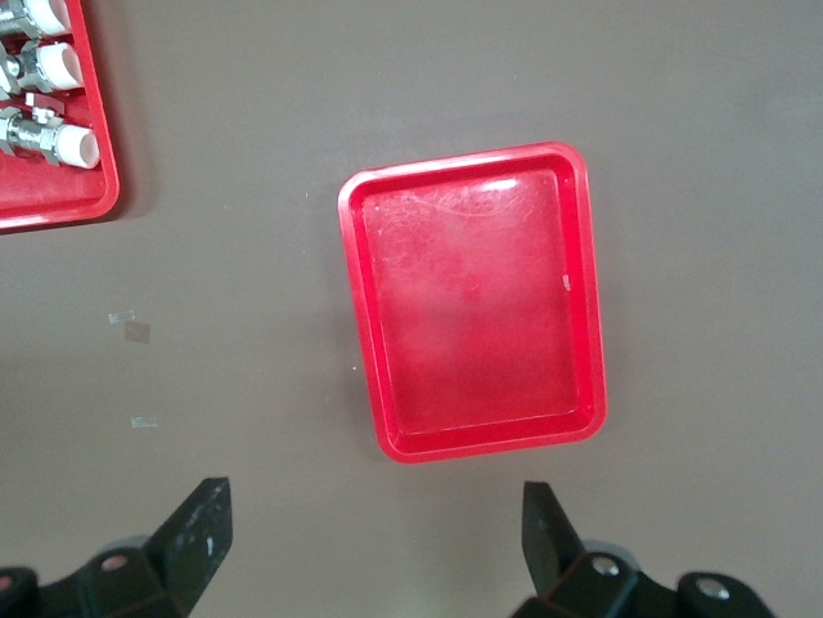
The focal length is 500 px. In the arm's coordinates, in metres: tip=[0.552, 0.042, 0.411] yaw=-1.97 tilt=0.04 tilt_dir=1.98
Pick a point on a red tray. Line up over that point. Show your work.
Red tray: pixel (470, 250)
Going straight down, the gripper lands at: (410, 311)
Gap right in the image ~ 0.068 m
Gap up in the image ~ 0.069 m
Image right, in the arm's axes = (cos(yaw), sin(yaw)) = (cos(-1.97), sin(-1.97)) = (-0.389, -0.921)
Image up, in the arm's axes = (-sin(yaw), cos(yaw)) = (0.921, -0.389)
Move = gap right * image right + gap up * image up = 0.068 * (-0.389, -0.921) + 0.069 * (0.921, -0.389) = (0.037, -0.089) m
Target = tip + move = (0.552, 0.042) + (0.037, -0.089) = (0.589, -0.047) m
Distance to move = sqrt(0.037**2 + (-0.089)**2) = 0.096 m
Already lined up (within 0.02 m)? 0.096 >= 0.02, so no
